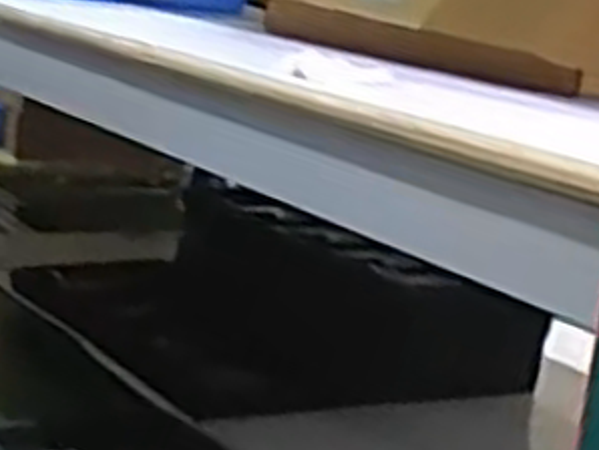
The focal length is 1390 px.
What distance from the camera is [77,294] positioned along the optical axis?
1.580 metres

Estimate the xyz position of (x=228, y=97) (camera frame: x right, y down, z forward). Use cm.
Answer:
(-4.2, -7.5, 81.4)

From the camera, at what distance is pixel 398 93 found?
794mm

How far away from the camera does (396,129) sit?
658mm

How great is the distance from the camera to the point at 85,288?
1576 millimetres

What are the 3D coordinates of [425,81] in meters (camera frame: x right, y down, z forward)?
(0.074, -0.085, 0.834)

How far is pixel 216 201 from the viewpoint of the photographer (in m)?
1.705

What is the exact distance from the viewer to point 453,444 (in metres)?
1.403

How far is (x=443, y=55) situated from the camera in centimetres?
94.5

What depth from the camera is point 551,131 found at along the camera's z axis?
804 millimetres

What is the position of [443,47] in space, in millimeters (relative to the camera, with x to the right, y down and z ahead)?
(96, -119, 947)

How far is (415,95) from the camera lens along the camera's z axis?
0.798 metres
